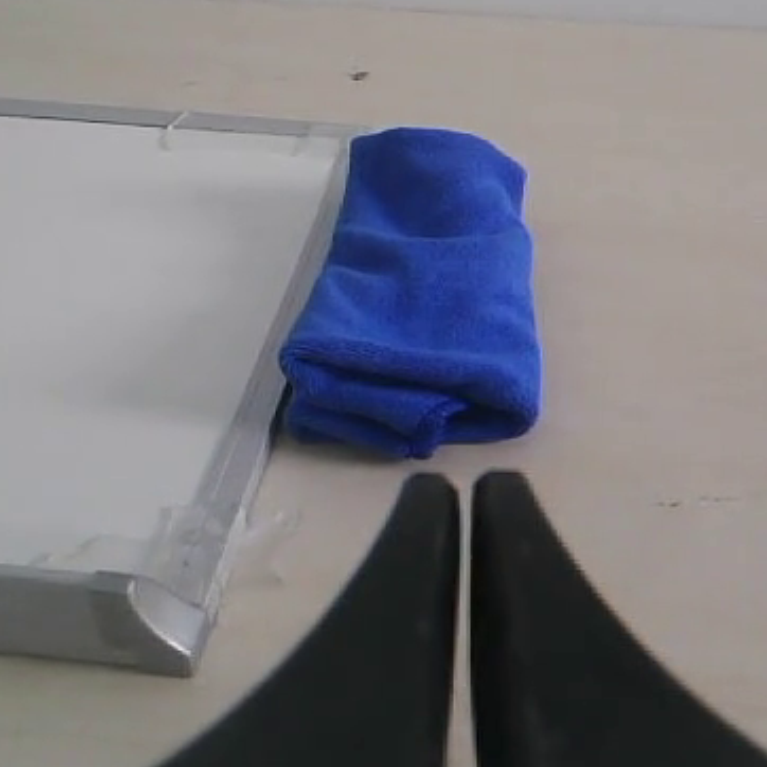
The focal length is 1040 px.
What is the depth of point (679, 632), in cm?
30.5
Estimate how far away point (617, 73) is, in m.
0.603
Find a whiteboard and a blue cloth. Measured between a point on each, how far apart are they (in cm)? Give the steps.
Whiteboard: at (18, 331), depth ≈ 40.3 cm
Blue cloth: at (420, 310), depth ≈ 37.9 cm
Offset in the image plane ≈ 15.6 cm
Depth offset = 40.3 − 37.9 = 2.4 cm
Straight-line distance = √(offset in the image plane² + depth offset²) = √(15.6² + 2.4²) = 15.8 cm
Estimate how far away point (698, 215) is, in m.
0.485
